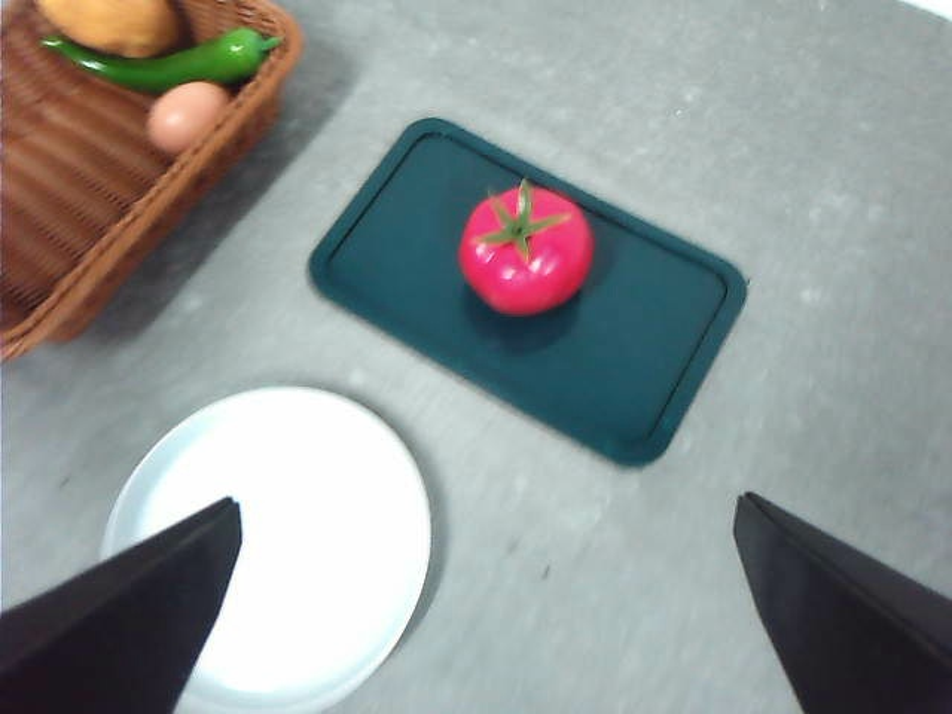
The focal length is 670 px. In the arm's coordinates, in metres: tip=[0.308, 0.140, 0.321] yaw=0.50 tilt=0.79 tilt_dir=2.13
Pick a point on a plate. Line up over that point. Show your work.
Plate: at (284, 552)
Going straight down, the gripper lands at: (514, 608)
Error right in the image ≈ -0.135 m
Error up in the image ≈ 0.029 m
Image right, in the arm's axes = (cos(yaw), sin(yaw)) = (cos(0.50), sin(0.50)) = (0.878, 0.479)
Image up, in the arm's axes = (-sin(yaw), cos(yaw)) = (-0.479, 0.878)
Move = error right × image right + error up × image up = -0.135 × (0.878, 0.479) + 0.029 × (-0.479, 0.878) = (-0.132, -0.039) m
Target = tip + move = (0.308, 0.140) + (-0.132, -0.039) = (0.176, 0.101) m
Distance to move = √((-0.132)² + (-0.039)²) = 0.138 m
Already lined up (within 0.02 m)? 0.138 ≥ 0.02, so no
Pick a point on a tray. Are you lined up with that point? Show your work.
Tray: at (655, 374)
Going straight down, the gripper lands at: (514, 608)
Error right in the image ≈ 0.091 m
Error up in the image ≈ 0.140 m
Image right, in the arm's axes = (cos(yaw), sin(yaw)) = (cos(0.50), sin(0.50)) = (0.878, 0.479)
Image up, in the arm's axes = (-sin(yaw), cos(yaw)) = (-0.479, 0.878)
Move = error right × image right + error up × image up = 0.091 × (0.878, 0.479) + 0.140 × (-0.479, 0.878) = (0.013, 0.167) m
Target = tip + move = (0.308, 0.140) + (0.013, 0.167) = (0.321, 0.307) m
Distance to move = √(0.013² + 0.167²) = 0.168 m
Lined up (within 0.02 m)? 0.168 ≥ 0.02, so no
